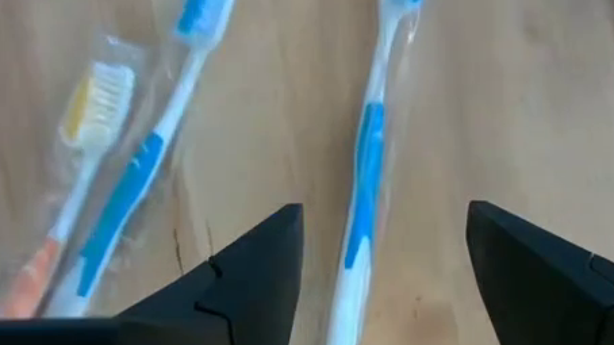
- remaining fingertip advance to the wrapped blue toothbrush at (x=369, y=175) (mm): 49
- the wrapped blue toothbrush at (x=369, y=175) left/right from fingers (mm; count left as positive): +5
